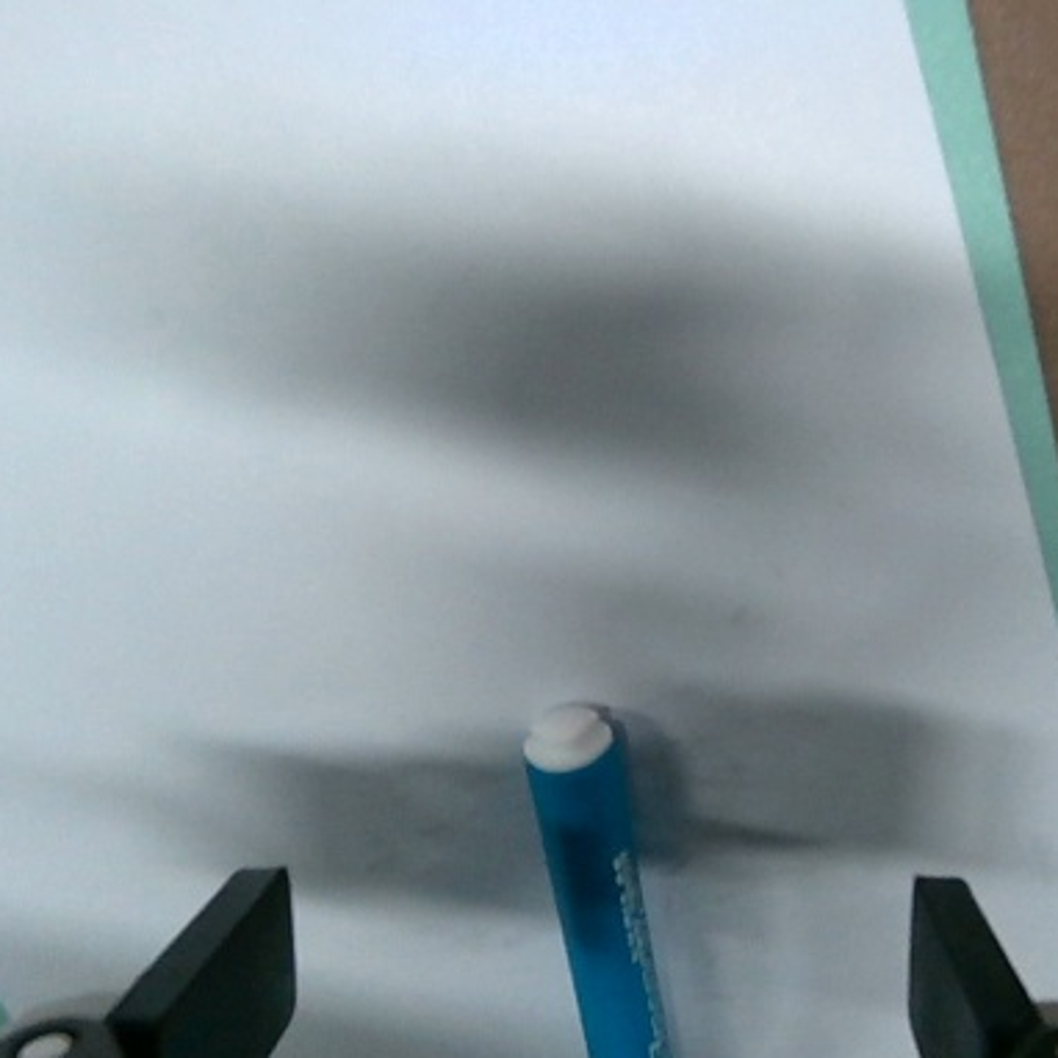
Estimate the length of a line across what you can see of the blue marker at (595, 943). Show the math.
Physical size: about 1.5 cm
Edge pixels: (567, 948), (649, 935)
Size in the image = sqrt((649 - 567)^2 + (948 - 935)^2) = 83 px
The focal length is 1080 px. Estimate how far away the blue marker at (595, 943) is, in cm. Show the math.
Distance from the camera = focal length * physical size / size in the image = 1080 * 1.5 / 83 = 19.5 cm
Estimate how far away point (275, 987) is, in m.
0.143
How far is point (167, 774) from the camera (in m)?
0.190
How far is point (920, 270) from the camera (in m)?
0.168
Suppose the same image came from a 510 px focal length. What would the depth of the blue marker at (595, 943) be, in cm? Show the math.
Distance from the camera = focal length * physical size / size in the image = 510 * 1.5 / 83 = 9.2 cm
